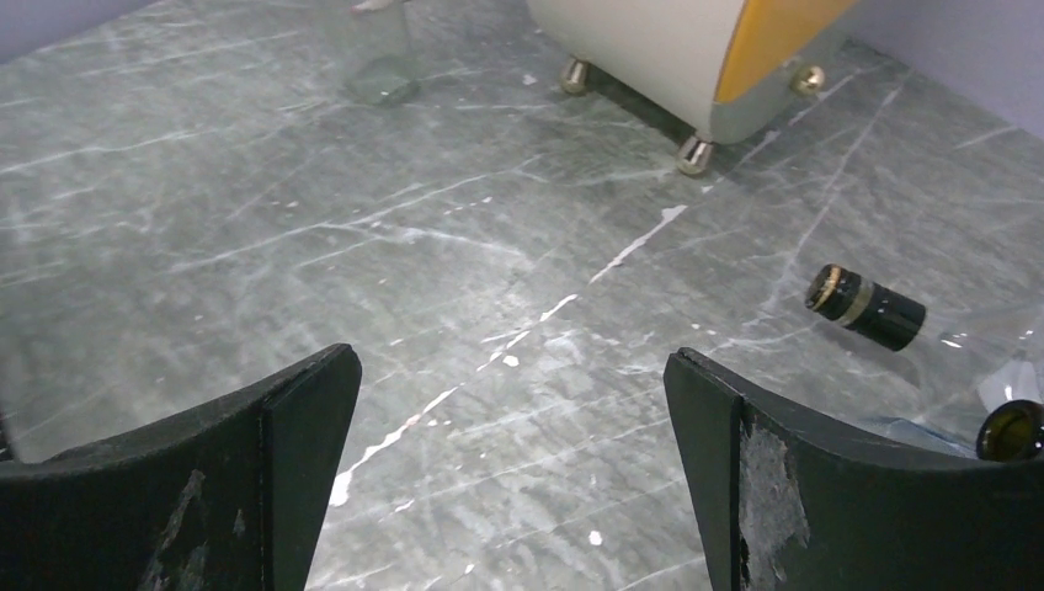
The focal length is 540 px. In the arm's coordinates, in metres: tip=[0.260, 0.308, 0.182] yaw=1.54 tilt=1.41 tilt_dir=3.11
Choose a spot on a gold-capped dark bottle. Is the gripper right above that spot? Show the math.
Gold-capped dark bottle: at (973, 351)
Where the gripper would land: (518, 486)
Gap right in the picture ≈ 0.290 m
Gap up in the picture ≈ 0.082 m
Picture right, in the arm's axes = (cos(yaw), sin(yaw)) = (cos(1.54), sin(1.54)) = (0.031, 1.000)
Picture up, in the arm's axes = (-sin(yaw), cos(yaw)) = (-1.000, 0.031)
Move = gap right * picture right + gap up * picture up = 0.290 * (0.031, 1.000) + 0.082 * (-1.000, 0.031) = (-0.073, 0.293) m
Target = tip + move = (0.260, 0.308) + (-0.073, 0.293) = (0.187, 0.601) m
Distance to move = sqrt((-0.073)^2 + 0.293^2) = 0.302 m
Lined up (within 0.02 m)? 0.302 >= 0.02, so no
